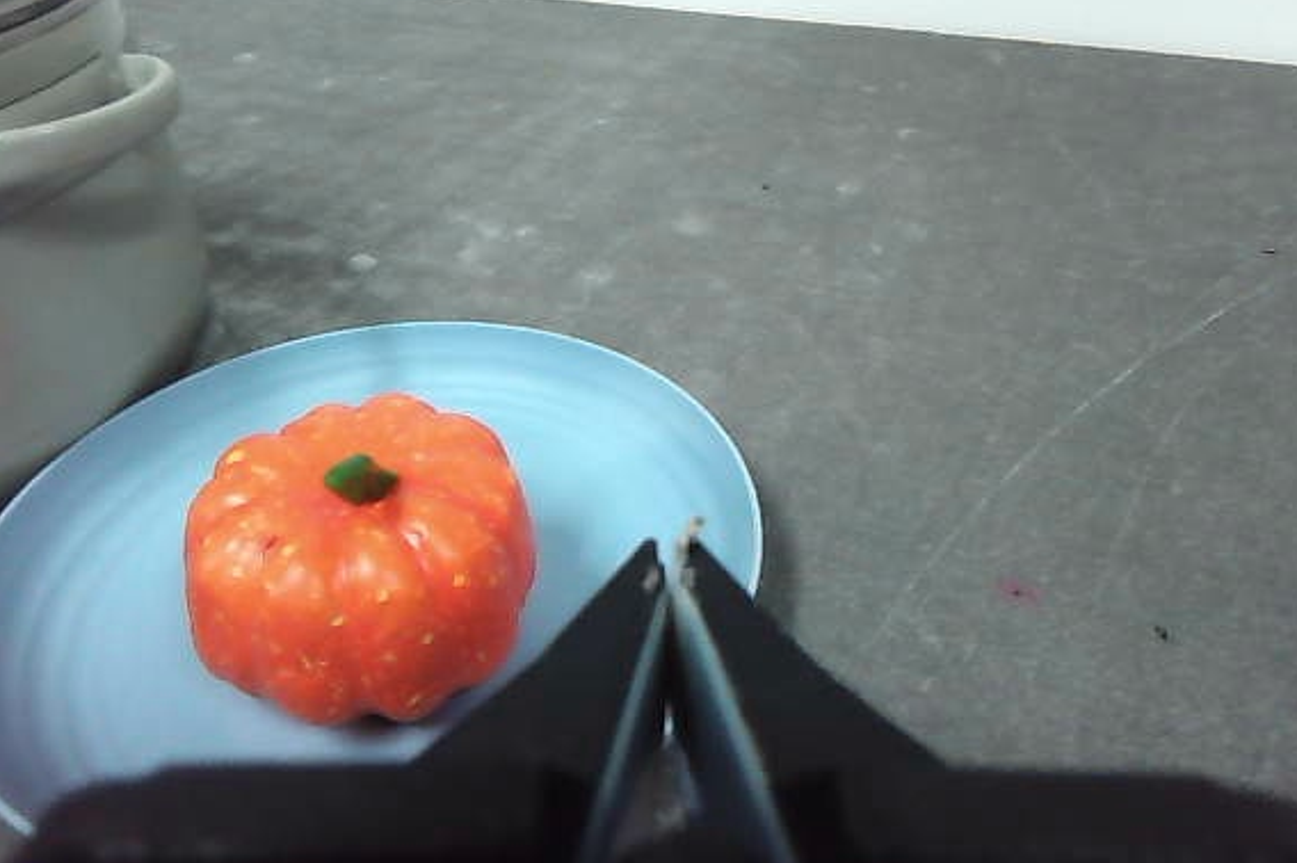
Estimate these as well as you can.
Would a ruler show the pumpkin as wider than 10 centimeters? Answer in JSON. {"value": false}
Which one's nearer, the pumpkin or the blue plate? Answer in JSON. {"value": "pumpkin"}
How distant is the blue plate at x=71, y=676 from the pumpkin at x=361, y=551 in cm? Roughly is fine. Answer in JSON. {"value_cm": 10}
